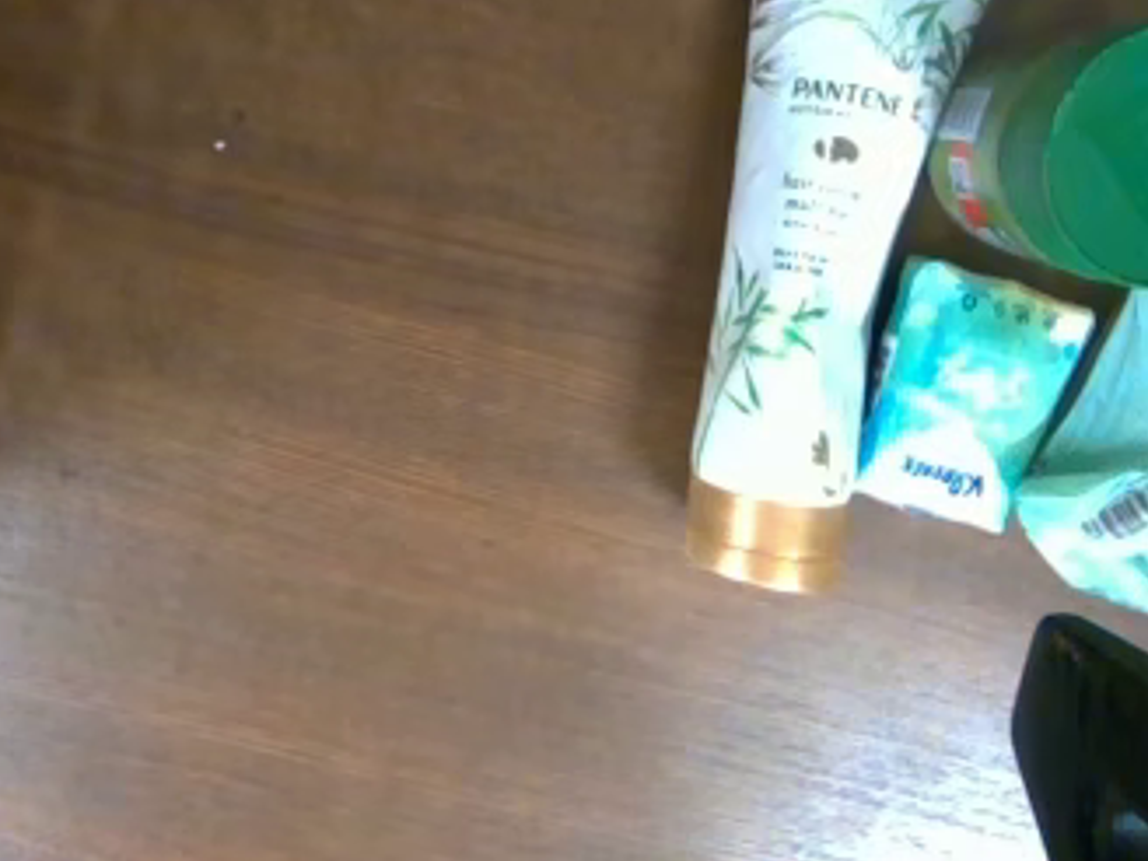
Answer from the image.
Looking at this photo's reflection in a mirror, which side of the picture is the green-lidded jar on, left or right? -> left
In which direction, right or left, would the green-lidded jar travel across the frame if it were brought toward the middle? -> left
Suppose the picture is drawn on a screen starting at its top row. Which shows up first, the green-lidded jar or the pale green pouch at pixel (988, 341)? -> the green-lidded jar
